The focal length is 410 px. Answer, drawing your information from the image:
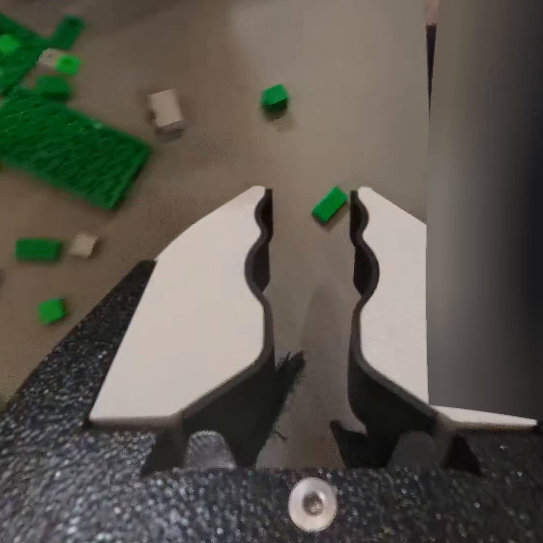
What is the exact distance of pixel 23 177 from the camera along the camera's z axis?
180 mm

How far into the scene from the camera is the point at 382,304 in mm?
83

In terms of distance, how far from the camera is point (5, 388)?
172 millimetres

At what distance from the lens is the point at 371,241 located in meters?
0.099

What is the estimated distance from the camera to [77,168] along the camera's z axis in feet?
0.573

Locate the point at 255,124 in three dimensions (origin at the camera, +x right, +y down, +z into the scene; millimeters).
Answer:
(-6, -70, 182)

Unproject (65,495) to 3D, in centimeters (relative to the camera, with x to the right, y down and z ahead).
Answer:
(-2.6, 2.8, 6.1)

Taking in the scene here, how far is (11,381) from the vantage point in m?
0.172

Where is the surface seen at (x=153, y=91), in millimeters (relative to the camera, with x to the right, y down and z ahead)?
(-53, -86, 184)

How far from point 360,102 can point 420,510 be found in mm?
174

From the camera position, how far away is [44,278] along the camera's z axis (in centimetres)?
17.6

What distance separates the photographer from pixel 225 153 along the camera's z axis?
0.595 ft

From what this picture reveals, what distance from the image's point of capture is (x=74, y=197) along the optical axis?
179 millimetres
